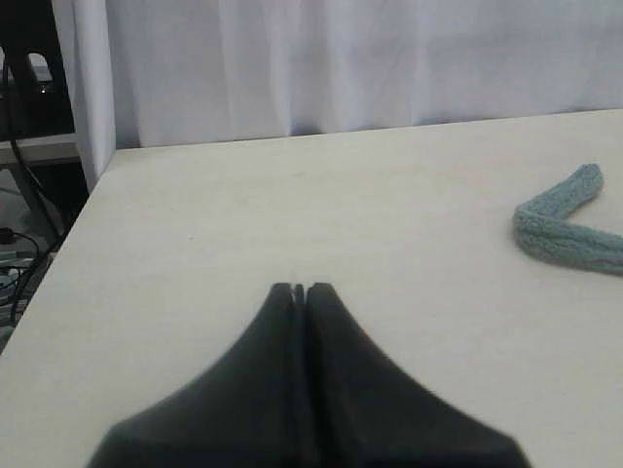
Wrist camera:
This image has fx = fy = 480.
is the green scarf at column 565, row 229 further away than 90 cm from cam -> no
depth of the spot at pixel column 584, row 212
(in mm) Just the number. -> 493
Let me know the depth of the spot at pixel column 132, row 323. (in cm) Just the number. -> 39.3
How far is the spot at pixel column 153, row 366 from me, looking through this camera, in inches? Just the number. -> 14.0
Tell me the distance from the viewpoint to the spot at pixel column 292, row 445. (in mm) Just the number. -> 53
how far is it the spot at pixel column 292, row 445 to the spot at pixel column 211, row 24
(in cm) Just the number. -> 60.3
